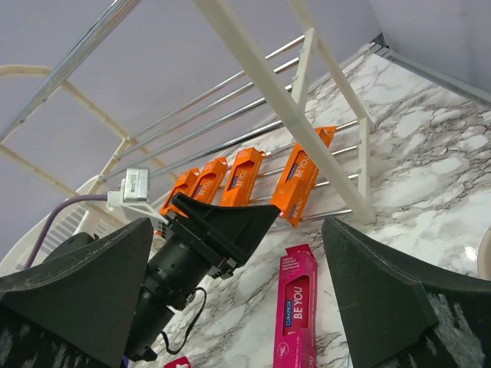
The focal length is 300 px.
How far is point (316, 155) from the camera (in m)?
0.31
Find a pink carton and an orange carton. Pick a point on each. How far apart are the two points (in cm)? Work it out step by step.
Pink carton: at (297, 287), depth ~ 36.6 cm
Orange carton: at (238, 191), depth ~ 50.4 cm
Difference in the image plane ~ 13.8 cm
Depth difference = 50.4 - 36.6 = 13.8 cm
Distance = sqrt(difference in the image plane**2 + depth difference**2) = sqrt(13.8**2 + 13.8**2) = 19.5 cm
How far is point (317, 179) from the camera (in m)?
0.50
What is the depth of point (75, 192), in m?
0.54
